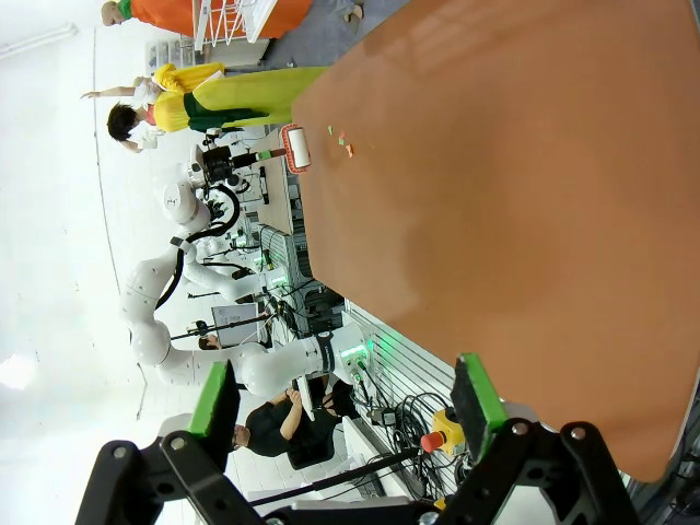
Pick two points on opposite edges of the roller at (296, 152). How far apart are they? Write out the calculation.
Actual size ≈ 13.3 cm
Endpoints: (290, 125), (301, 172)
Size in pixels = √((301 - 290)² + (172 - 125)²) = 48 px
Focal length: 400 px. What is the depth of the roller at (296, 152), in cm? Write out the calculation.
Distance from the camera = focal length × actual size / size in pixels = 400 × 13.3 / 48 = 110.8 cm
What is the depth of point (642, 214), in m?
0.29
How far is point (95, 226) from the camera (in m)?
3.82
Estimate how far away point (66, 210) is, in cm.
364.4
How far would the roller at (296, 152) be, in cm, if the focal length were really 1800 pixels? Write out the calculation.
Distance from the camera = focal length × actual size / size in pixels = 1800 × 13.3 / 48 = 498.8 cm
